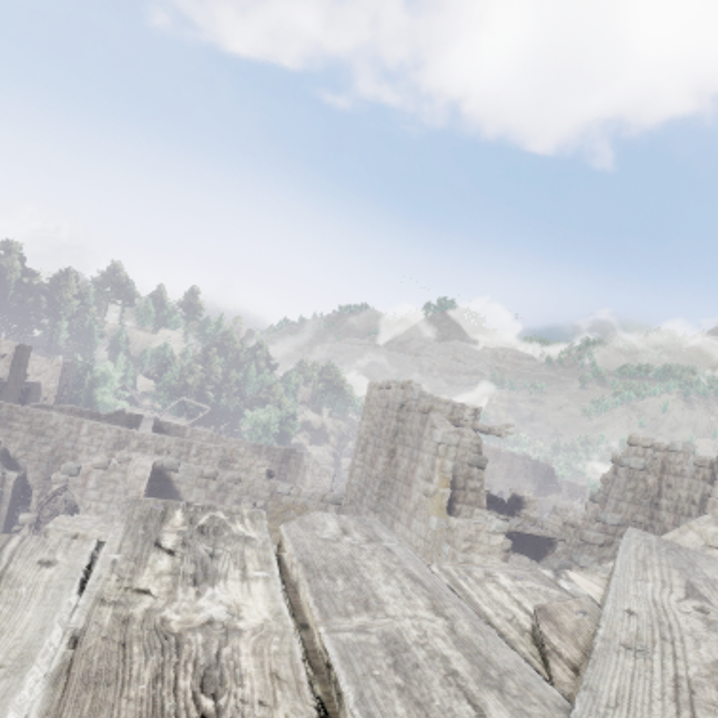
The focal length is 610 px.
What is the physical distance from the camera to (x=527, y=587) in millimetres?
2351

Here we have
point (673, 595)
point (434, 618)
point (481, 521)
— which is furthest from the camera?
point (481, 521)

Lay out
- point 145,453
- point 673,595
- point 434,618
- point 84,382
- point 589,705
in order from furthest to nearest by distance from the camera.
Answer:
1. point 84,382
2. point 145,453
3. point 673,595
4. point 434,618
5. point 589,705

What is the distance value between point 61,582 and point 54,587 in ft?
0.14

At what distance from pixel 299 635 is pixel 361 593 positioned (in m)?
0.30

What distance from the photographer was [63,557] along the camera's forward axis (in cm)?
203

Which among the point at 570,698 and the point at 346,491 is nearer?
the point at 570,698

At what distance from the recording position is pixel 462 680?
1.37 meters

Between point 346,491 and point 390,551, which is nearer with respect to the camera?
point 390,551

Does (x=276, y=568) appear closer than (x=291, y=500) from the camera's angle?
Yes

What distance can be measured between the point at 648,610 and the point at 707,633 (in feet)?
0.64

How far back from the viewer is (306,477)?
39.9 metres

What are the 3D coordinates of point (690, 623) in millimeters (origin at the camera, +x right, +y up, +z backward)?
(1075, -863, -1736)

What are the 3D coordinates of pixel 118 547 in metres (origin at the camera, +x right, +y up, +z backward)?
(-0.80, -0.66, -2.11)

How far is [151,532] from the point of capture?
90.0 inches

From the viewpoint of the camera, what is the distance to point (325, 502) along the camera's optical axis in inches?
1183

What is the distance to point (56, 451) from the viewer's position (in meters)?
31.2

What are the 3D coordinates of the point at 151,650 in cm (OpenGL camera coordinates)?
(-51, -73, -148)

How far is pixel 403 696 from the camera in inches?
49.8

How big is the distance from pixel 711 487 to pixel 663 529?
9.41 ft

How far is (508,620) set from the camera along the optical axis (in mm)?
1989

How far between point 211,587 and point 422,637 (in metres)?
0.69

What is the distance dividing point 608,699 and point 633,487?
80.1 ft
